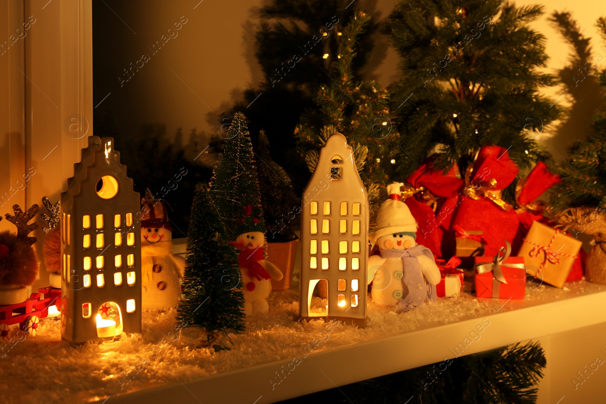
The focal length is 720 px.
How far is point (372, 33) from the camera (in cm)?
106.6
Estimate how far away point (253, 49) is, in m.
0.974
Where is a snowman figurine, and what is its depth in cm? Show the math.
Position in the image: (400, 258)
Edges: (389, 184), (408, 309)
Apparent span = √((408 - 389)² + (309 - 184)²) = 126 px
Physical span ≈ 14.5 cm
Distance from the camera = focal length × physical span / apparent span = 720 × 14.5 / 126 = 82.9 cm
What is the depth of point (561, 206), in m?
0.963
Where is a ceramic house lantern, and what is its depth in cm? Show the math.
Position in the image: (100, 247)
Edges: (99, 338), (102, 138)
Apparent span = √((102 - 99)² + (338 - 138)²) = 200 px
Physical span ≈ 19.9 cm
Distance from the camera = focal length × physical span / apparent span = 720 × 19.9 / 200 = 71.6 cm
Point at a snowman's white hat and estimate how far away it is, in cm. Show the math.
Position in the image: (393, 215)
Edges: (389, 234), (400, 182)
Apparent span = √((400 - 389)² + (234 - 182)²) = 53 px
Physical span ≈ 6.0 cm
Distance from the camera = focal length × physical span / apparent span = 720 × 6.0 / 53 = 81.5 cm
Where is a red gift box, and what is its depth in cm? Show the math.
Position in the image: (500, 275)
Edges: (475, 275), (525, 276)
Apparent span = √((525 - 475)² + (276 - 275)²) = 50 px
Physical span ≈ 6.1 cm
Distance from the camera = focal length × physical span / apparent span = 720 × 6.1 / 50 = 87.8 cm
